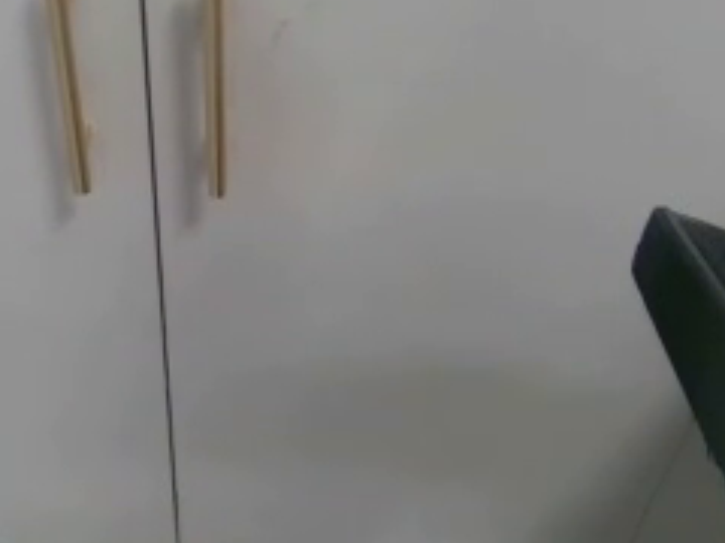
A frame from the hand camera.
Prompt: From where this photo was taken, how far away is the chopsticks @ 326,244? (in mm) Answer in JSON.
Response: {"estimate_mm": null}

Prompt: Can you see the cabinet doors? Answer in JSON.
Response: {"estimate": true}

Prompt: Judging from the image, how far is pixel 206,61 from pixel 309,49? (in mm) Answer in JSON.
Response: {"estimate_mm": 59}

